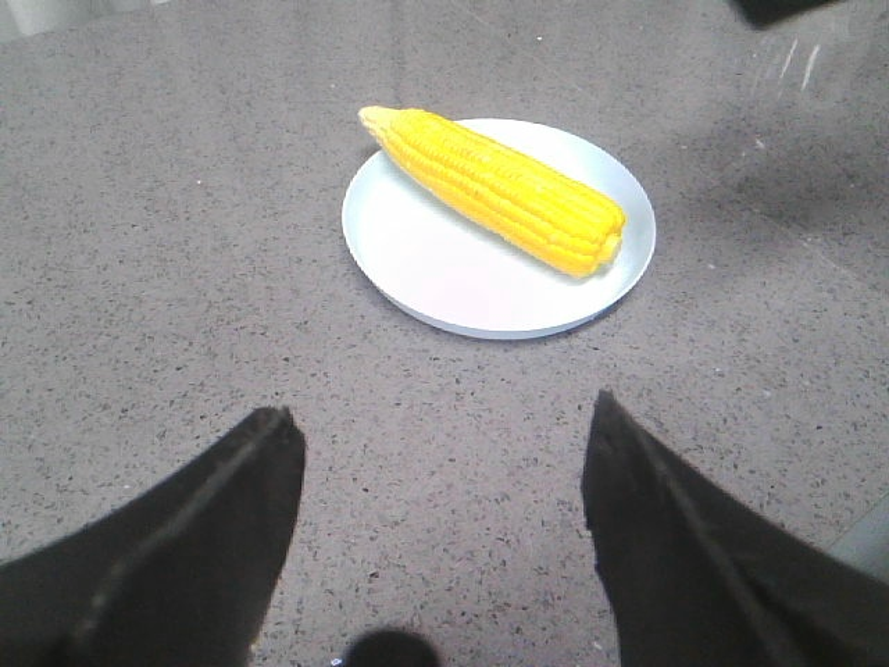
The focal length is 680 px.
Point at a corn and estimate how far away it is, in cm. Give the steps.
Location: (545, 211)
Opposite edges: (469, 218), (505, 146)
Size in pixels = √((505 - 469)² + (218 - 146)²) = 80 px
True size ≈ 4.5 cm
Distance = focal length · true size / size in pixels = 680 · 4.5 / 80 = 38.2 cm
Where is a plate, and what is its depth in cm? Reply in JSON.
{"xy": [449, 271], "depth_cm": 38.8}
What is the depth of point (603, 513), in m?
0.109
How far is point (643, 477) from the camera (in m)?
0.096
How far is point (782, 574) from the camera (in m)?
0.071
